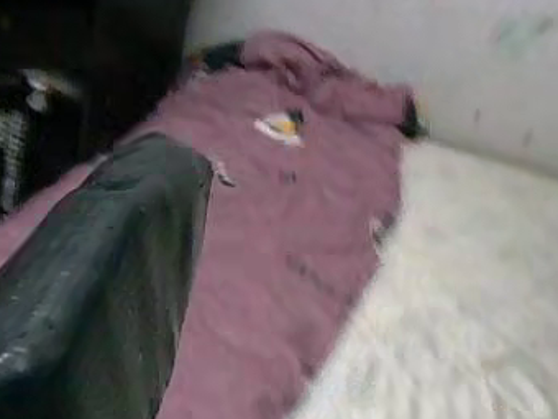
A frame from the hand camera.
How far is the surface at <409, 199> to the surface at <246, 102>?
Options: 13.3 cm | 8.2 cm | 21.5 cm | 34.8 cm

34.8 cm

In this picture, how far from the camera is the surface at <246, 102>?
Options: 192.4 cm | 122.9 cm | 301.2 cm

122.9 cm

Tell me the distance between the surface at <375, 148> and the surface at <25, 127>.
Options: 16.0 cm | 63.9 cm | 32.0 cm

63.9 cm

Estimate how far from the lens the surface at <376, 150> is.
Options: 235.7 cm | 118.8 cm | 928.0 cm | 467.7 cm

118.8 cm

If I'm looking through this camera, how far away is the surface at <409, 199>?
Options: 112.9 cm | 158.8 cm

112.9 cm

Is the distance from the camera to the surface at <375, 148> smaller than the distance from the camera to the surface at <156, 285>?
Options: No | Yes

No

